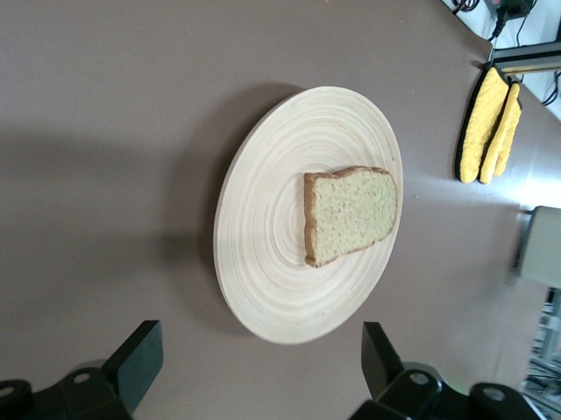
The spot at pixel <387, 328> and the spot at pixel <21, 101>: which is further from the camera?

the spot at pixel <387, 328>

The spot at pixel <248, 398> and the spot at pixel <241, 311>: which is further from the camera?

the spot at pixel <248, 398>

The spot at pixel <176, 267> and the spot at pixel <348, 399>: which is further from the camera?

the spot at pixel <348, 399>

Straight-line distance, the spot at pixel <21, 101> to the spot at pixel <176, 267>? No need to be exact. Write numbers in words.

eighteen centimetres

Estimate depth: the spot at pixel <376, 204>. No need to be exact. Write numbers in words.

forty-six centimetres

